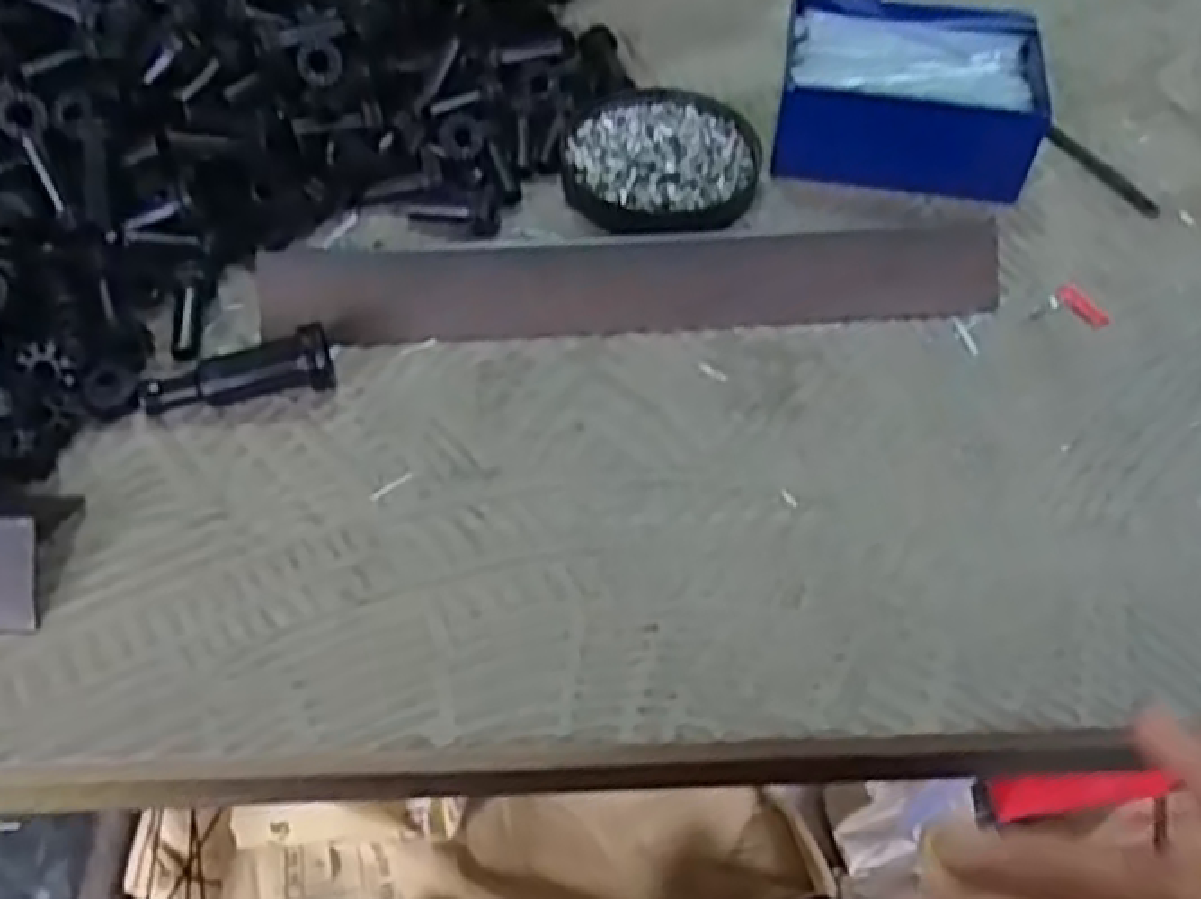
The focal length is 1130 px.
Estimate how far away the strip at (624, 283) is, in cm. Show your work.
Endpoints: (259, 301), (998, 268)
Actual size ≈ 28.0 cm
Size in pixels = sqrt((998 - 259)^2 + (301 - 268)^2) = 740 px
Distance = focal length * actual size / size in pixels = 1130 * 28.0 / 740 = 42.8 cm
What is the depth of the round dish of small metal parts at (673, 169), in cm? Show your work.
Endpoints: (561, 160), (762, 160)
Actual size ≈ 8.7 cm
Size in pixels = 762 - 561 = 201 px
Distance = focal length * actual size / size in pixels = 1130 * 8.7 / 201 = 48.9 cm
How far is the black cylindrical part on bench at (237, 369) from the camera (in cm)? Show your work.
Endpoints: (138, 396), (330, 354)
Actual size ≈ 6.9 cm
Size in pixels = sqrt((330 - 138)^2 + (396 - 354)^2) = 197 px
Distance = focal length * actual size / size in pixels = 1130 * 6.9 / 197 = 39.6 cm
